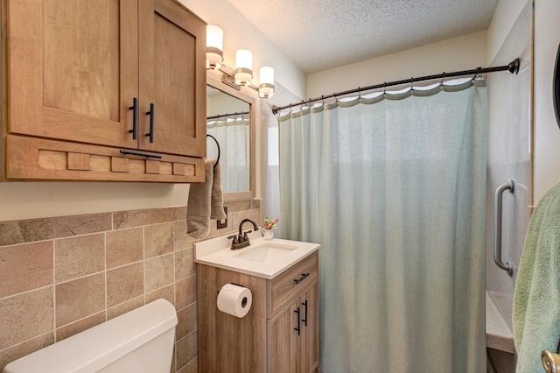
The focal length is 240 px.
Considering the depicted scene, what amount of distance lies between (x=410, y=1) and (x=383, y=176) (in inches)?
44.9

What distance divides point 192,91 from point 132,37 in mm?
265

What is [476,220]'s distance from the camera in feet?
4.42

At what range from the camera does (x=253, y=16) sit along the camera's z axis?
5.57 feet

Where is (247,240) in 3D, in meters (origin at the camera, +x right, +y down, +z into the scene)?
(-0.22, 0.36, 1.60)

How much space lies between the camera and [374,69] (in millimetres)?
2238

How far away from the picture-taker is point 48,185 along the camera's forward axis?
2.73 ft

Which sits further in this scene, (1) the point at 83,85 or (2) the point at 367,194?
(2) the point at 367,194

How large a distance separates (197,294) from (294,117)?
1429mm

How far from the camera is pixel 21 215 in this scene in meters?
0.78

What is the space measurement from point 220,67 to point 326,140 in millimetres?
874

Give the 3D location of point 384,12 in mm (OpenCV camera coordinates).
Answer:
(719, -1195, 1646)

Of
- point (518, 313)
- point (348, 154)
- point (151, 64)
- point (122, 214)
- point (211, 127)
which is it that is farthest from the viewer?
point (348, 154)

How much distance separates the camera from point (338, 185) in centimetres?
177

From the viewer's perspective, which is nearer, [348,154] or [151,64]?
[151,64]

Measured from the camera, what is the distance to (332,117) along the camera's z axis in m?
1.77

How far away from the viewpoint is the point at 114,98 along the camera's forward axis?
2.41ft

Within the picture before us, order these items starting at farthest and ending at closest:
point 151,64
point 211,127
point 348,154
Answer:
point 348,154, point 211,127, point 151,64

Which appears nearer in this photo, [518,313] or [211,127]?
[518,313]

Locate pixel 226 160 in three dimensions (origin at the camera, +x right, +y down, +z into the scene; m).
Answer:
(-0.35, -0.17, 1.57)

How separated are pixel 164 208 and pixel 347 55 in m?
2.04

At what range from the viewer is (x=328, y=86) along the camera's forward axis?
246cm

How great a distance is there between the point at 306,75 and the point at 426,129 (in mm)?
1503
